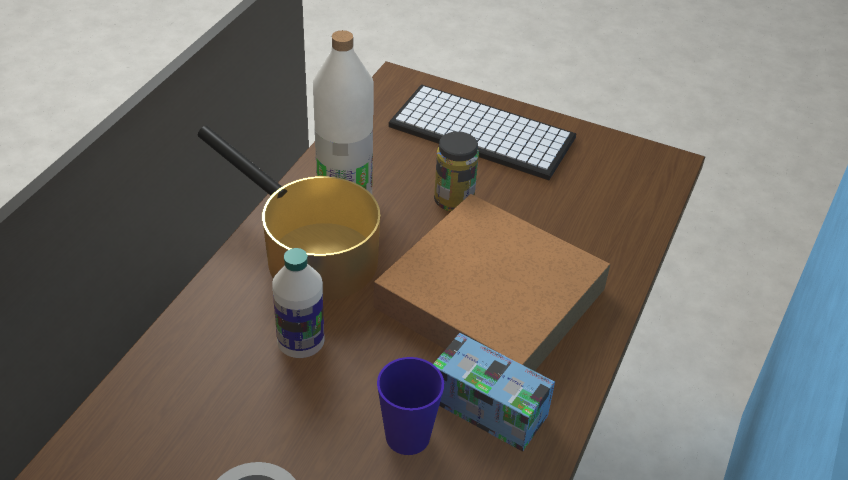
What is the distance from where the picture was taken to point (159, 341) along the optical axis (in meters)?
1.424

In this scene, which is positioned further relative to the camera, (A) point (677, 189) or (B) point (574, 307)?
(A) point (677, 189)

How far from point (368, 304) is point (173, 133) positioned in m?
0.467

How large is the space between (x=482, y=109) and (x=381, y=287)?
504mm

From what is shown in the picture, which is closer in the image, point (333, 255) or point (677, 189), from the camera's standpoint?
point (333, 255)

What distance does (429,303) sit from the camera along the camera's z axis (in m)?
1.423

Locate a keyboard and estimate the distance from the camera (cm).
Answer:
(490, 129), 177.7 cm

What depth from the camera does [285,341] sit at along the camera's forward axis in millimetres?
1397

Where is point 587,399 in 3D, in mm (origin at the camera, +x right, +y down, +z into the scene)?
(220, 215, 1383)

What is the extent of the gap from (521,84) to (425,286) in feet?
5.400

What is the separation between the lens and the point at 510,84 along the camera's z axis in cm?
298.1

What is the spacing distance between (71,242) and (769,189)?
72.67 inches

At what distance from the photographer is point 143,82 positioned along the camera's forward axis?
2912mm

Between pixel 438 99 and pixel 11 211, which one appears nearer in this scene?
pixel 11 211

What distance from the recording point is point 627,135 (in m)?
1.809

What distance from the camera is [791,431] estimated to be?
1.180 metres

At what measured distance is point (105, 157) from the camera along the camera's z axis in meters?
1.532

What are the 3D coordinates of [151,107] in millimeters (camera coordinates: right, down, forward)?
(-425, -207, 1602)

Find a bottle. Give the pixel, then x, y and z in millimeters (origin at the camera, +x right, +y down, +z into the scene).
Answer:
(344, 115), at (-114, -179, 1476)
